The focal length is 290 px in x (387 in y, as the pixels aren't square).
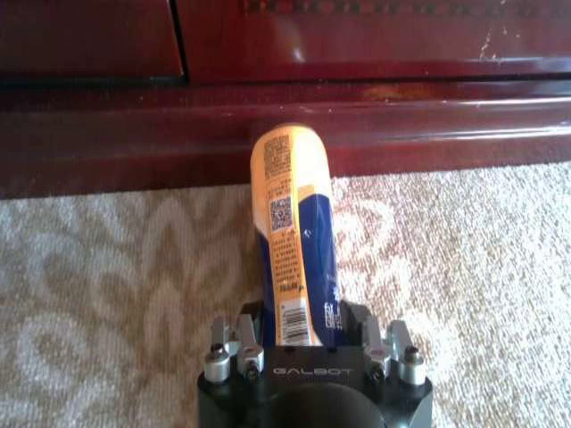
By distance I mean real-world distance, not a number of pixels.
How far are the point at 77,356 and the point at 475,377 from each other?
0.982 feet

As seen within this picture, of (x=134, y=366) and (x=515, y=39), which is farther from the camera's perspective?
(x=515, y=39)

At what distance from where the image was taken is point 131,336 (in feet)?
0.71

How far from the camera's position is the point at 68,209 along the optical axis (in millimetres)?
247

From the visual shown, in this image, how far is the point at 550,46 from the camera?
26.2cm

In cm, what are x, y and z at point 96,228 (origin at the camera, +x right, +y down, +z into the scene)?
(-16.4, 0.7, 24.5)

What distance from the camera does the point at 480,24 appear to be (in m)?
0.24

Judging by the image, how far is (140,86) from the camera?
217 mm

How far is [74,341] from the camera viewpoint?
211 millimetres

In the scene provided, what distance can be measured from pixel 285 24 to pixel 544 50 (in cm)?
24.2

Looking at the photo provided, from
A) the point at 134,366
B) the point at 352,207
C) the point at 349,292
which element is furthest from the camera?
the point at 352,207

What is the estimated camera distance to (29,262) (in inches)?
9.05

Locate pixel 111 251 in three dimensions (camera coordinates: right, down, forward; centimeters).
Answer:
(-14.7, 2.1, 23.9)

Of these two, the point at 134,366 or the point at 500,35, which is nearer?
the point at 134,366

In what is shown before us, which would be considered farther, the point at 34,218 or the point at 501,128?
the point at 501,128

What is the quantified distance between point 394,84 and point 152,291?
9.64 inches

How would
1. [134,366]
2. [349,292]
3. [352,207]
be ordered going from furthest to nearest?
[352,207] > [349,292] > [134,366]

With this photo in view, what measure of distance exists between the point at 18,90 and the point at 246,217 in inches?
7.02

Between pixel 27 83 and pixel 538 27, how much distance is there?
0.41 metres

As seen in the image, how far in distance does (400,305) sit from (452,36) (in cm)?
17.4

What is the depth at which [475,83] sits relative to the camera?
0.27m

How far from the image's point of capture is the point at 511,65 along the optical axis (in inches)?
10.58

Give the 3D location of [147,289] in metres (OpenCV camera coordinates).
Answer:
(-0.113, 0.043, 0.230)
